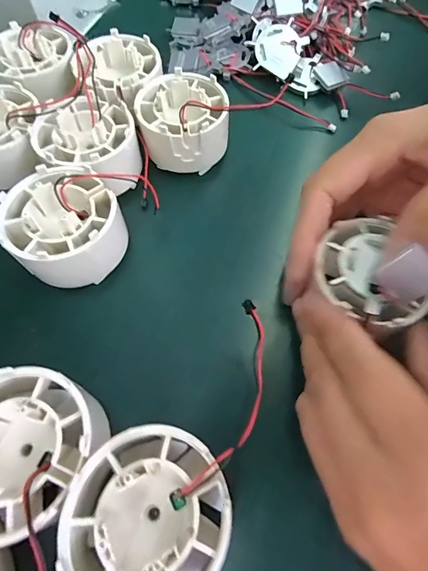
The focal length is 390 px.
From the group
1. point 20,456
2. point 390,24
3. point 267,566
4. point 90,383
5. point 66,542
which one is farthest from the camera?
point 390,24

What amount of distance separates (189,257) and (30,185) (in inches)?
3.59

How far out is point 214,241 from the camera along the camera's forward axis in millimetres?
240

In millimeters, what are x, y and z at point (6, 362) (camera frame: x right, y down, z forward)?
(-92, 33, 188)

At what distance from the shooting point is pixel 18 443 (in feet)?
0.507

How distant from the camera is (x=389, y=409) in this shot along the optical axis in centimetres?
12.2

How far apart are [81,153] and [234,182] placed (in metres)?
0.092

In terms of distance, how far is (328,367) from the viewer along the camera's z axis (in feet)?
0.471

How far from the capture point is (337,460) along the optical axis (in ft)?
0.435

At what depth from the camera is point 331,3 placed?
282 millimetres

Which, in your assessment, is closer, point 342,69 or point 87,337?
point 87,337

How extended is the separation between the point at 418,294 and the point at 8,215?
18.1 cm

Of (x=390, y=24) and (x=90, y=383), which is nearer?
(x=90, y=383)

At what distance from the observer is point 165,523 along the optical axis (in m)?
0.142

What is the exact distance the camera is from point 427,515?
106mm

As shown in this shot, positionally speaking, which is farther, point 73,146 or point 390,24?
point 390,24

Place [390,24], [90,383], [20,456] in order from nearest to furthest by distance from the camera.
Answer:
[20,456]
[90,383]
[390,24]

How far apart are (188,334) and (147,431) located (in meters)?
0.085

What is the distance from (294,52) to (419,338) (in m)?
0.212

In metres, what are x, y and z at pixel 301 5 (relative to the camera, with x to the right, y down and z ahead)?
(0.064, -0.206, 0.260)

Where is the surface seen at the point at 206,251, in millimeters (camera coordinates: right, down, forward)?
(-4, -22, 238)

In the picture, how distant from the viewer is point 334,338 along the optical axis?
0.146 metres

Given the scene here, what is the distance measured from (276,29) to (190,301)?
0.201 meters
